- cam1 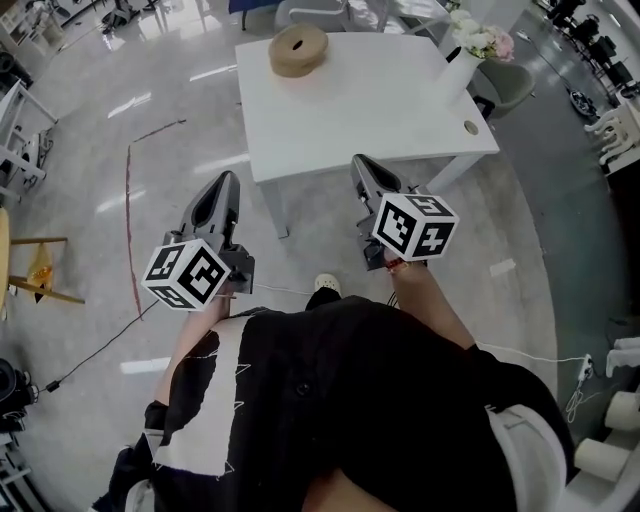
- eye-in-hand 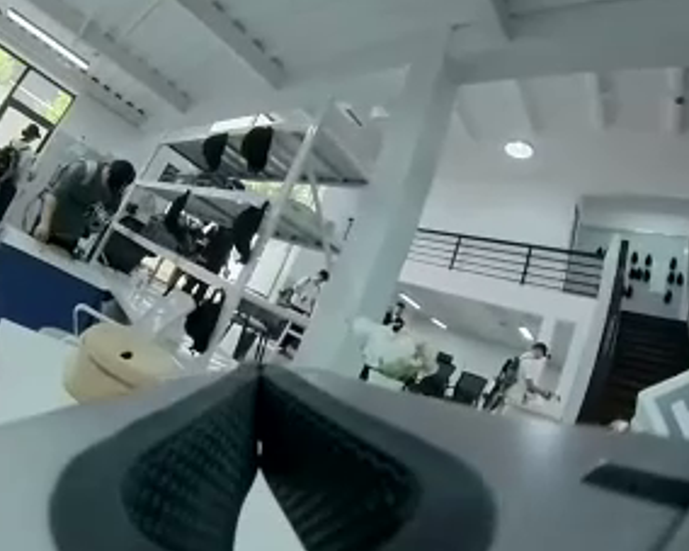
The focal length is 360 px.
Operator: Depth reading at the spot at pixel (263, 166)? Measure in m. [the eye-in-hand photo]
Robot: approx. 1.73 m
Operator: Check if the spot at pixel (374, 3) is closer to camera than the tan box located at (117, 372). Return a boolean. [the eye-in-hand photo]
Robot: false
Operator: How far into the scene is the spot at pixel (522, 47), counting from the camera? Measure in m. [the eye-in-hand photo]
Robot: approx. 1.67 m
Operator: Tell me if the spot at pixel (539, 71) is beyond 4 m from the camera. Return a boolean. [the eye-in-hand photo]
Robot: false
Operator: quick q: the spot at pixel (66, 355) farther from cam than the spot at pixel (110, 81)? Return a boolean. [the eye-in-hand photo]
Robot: false
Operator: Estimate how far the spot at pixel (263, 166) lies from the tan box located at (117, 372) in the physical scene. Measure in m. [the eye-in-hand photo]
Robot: approx. 1.43 m
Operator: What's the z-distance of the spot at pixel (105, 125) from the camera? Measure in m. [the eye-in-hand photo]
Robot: approx. 3.75 m
